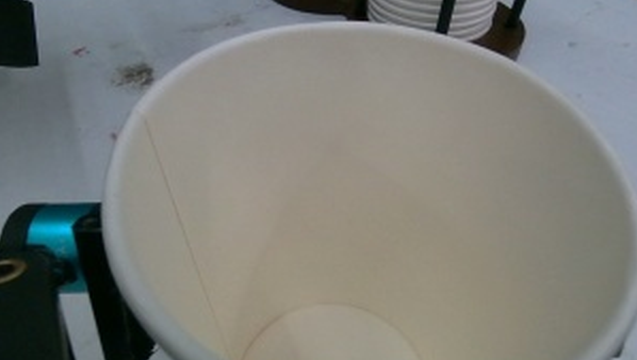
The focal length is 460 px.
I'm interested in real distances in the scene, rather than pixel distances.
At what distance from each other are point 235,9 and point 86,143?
15.3cm

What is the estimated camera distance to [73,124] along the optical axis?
0.771ft

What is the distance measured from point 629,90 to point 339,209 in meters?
0.232

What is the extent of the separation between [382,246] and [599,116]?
0.191 meters

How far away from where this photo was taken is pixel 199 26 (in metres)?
0.309

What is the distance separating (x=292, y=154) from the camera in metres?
0.091

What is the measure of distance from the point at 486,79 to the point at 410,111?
0.015 m

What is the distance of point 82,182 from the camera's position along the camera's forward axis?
20.6 centimetres

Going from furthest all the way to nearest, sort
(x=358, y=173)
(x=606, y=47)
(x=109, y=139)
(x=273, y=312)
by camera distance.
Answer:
(x=606, y=47)
(x=109, y=139)
(x=273, y=312)
(x=358, y=173)

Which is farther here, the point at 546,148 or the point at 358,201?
the point at 358,201

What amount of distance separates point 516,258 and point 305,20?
0.871 feet

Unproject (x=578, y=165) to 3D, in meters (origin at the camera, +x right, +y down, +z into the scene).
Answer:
(0.041, -0.002, 0.074)

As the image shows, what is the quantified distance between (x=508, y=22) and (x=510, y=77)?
0.229 m

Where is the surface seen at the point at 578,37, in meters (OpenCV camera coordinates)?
(0.164, -0.090, 0.298)

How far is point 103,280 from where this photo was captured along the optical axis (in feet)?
0.240

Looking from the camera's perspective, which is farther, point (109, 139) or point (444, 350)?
point (109, 139)

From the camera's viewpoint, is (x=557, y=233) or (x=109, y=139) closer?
(x=557, y=233)

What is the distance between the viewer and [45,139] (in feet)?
0.745

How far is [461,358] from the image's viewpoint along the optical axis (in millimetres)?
96

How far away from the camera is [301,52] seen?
8.3cm

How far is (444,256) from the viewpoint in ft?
0.326

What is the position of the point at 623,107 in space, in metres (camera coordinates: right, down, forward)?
(0.158, -0.038, 0.245)

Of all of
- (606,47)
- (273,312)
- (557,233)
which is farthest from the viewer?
(606,47)
